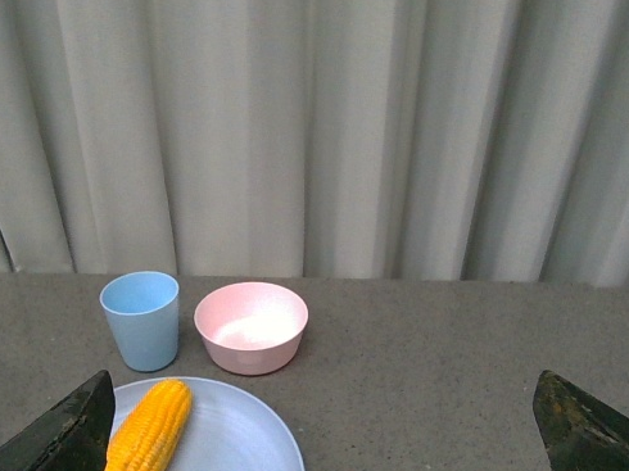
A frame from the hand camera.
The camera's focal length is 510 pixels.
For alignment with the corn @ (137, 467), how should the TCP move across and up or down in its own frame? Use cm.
Go 10.7 cm to the left and 24.3 cm down.
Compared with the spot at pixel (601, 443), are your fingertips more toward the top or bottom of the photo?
The fingertips are closer to the top edge than the spot at pixel (601, 443).
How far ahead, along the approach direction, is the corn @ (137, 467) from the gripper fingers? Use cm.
17.4 cm more.
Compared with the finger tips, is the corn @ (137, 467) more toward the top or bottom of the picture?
The corn @ (137, 467) is closer to the bottom edge than the finger tips.
